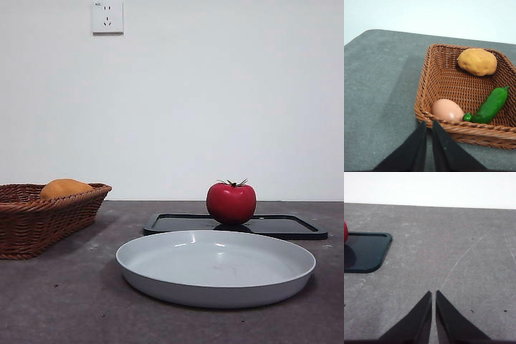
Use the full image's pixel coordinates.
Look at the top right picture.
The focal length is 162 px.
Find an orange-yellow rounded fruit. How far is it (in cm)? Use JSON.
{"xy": [477, 62], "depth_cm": 37.1}
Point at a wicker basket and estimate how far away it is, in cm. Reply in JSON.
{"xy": [430, 68], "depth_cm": 32.7}
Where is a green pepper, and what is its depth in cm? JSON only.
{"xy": [490, 104], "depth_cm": 27.7}
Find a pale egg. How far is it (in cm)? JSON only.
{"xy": [447, 110], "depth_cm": 24.0}
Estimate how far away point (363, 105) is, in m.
0.298
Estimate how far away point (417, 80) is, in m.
0.388
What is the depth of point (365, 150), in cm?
22.5
